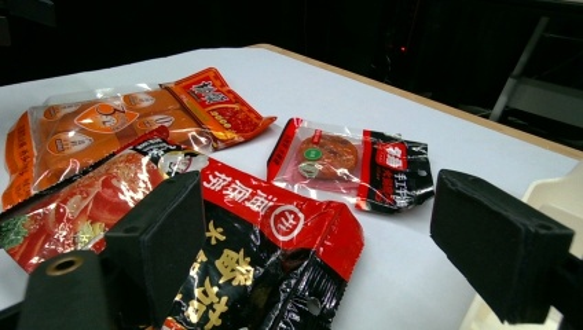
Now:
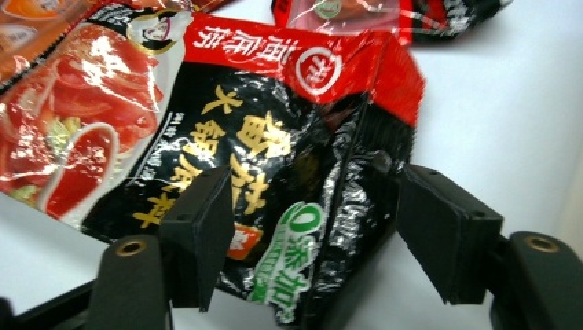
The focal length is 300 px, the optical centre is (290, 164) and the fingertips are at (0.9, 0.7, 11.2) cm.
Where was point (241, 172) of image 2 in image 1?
[210, 293]
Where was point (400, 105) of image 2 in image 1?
[339, 263]
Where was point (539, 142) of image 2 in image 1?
[442, 311]
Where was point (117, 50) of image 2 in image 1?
[148, 175]
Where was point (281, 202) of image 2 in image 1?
[233, 324]
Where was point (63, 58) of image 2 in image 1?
[108, 175]
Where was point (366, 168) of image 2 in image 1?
[300, 310]
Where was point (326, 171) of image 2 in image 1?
[270, 307]
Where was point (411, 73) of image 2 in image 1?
[353, 239]
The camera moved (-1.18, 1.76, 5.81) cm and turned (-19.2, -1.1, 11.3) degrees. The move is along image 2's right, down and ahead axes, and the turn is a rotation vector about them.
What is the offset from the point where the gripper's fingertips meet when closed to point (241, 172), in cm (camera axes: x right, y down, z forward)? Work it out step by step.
Match in image 1: (210, 293)
Lens distortion: small
Corrected for the turn = (210, 293) rotated by (19.2, 1.1, -11.3) degrees = (238, 197)
Shift in y = 197 - 172 = 25 px
Pixels from centre = 197 - 164 = 33 px
Depth = (focal length * move down - pixels from centre * move ahead) / shift = (300 * 1.76 - 33 * 5.81) / 25 = (528 - 191.73) / 25 = 336.27 / 25 = 13.5 cm
Right of the camera = (x - centre x) * depth / focal length = (241 - 290) * 13.5 / 300 = -2.2 cm
Down from the camera = (y - centre y) * depth / focal length = (172 - 164) * 13.5 / 300 = 0.4 cm
Offset = (right, down, depth) - fingertips = (-2.2, 0.4, 13.5) - (0.9, 0.7, 11.2) = (-3.1, -0.3, 2.3) cm
Between the fingers? no
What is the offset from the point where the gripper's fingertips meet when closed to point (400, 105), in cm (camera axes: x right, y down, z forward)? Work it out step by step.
Match in image 1: (339, 263)
Lens distortion: small
Corrected for the turn = (339, 263) rotated by (19.2, 1.1, -11.3) degrees = (351, 148)
Shift in x = 351 - 400 = -49 px
Pixels from centre = 351 - 290 = 61 px
Depth = (focal length * move right - pixels from centre * move ahead) / shift = (300 * (-1.18) - 61 * 5.81) / (-49) = (-354 - 354.41) / (-49) = -708.41 / (-49) = 14.5 cm
Right of the camera = (x - centre x) * depth / focal length = (400 - 290) * 14.5 / 300 = 5.3 cm
Down from the camera = (y - centre y) * depth / focal length = (105 - 164) * 14.5 / 300 = -2.9 cm
Offset = (right, down, depth) - fingertips = (5.3, -2.9, 14.5) - (0.9, 0.7, 11.2) = (4.4, -3.6, 3.3) cm
Between the fingers? no
